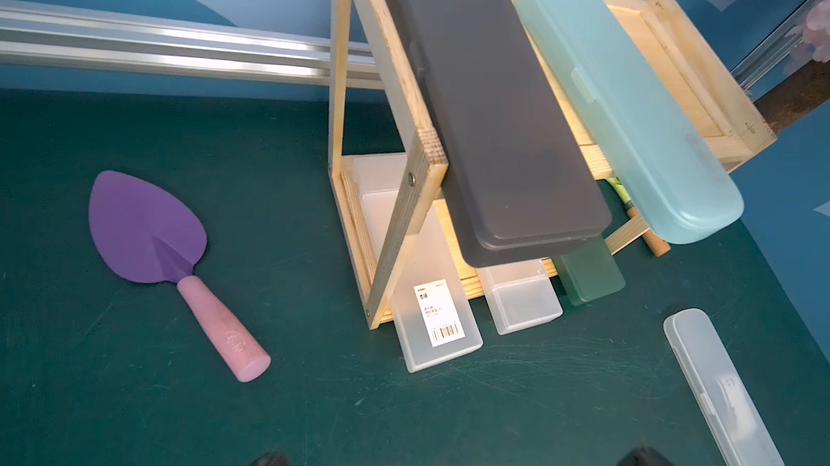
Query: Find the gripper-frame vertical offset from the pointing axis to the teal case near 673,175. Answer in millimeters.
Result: up by 34 mm
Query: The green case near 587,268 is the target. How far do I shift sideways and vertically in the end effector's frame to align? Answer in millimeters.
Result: right by 141 mm / down by 108 mm
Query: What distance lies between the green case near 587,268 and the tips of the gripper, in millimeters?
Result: 331 mm
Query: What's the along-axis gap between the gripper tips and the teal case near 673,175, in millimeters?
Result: 131 mm
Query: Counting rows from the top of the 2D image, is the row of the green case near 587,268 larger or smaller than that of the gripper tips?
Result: smaller
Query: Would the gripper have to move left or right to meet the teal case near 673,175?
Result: right
